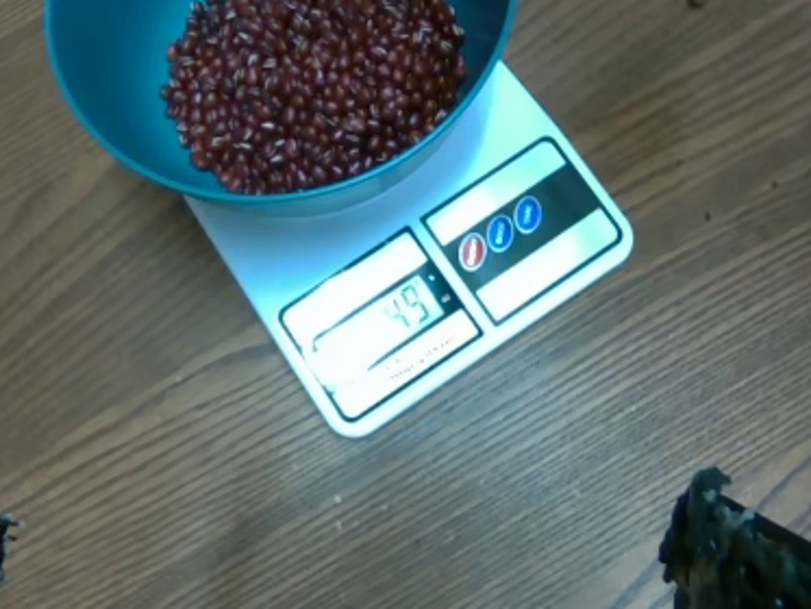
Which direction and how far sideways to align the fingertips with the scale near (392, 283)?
Just about 2.1 centimeters to the right.
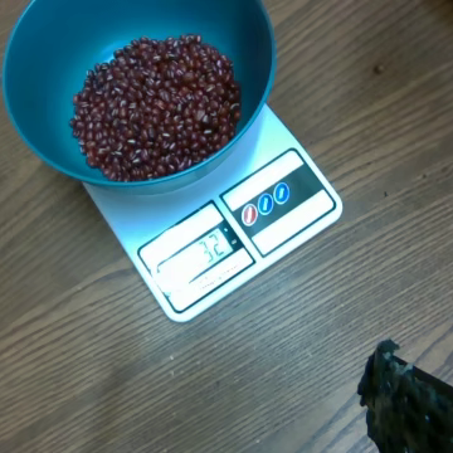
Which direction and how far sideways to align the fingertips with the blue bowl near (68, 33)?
Just about 7.7 centimeters to the left.
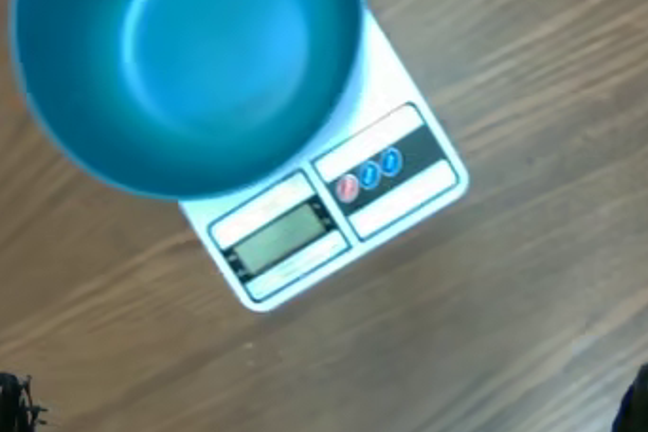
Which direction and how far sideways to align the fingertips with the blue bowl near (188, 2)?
Just about 7.9 centimeters to the left.
